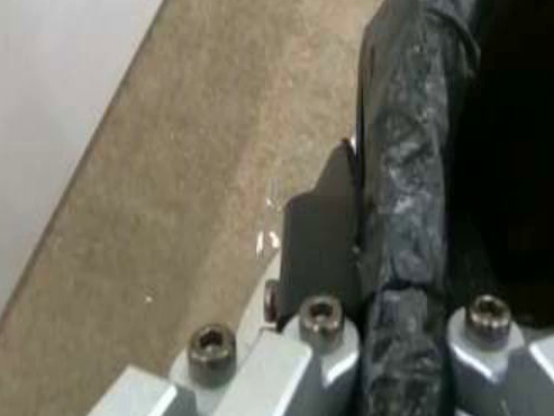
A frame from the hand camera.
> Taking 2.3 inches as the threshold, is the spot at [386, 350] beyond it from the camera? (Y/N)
Y
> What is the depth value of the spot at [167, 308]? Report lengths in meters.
It's roughly 0.492 meters from the lens.
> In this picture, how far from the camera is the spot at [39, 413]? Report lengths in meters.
0.459 meters or so.
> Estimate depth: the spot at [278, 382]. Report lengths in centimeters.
It's about 7.9 centimeters away.
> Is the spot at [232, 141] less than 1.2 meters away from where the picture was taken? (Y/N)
Y
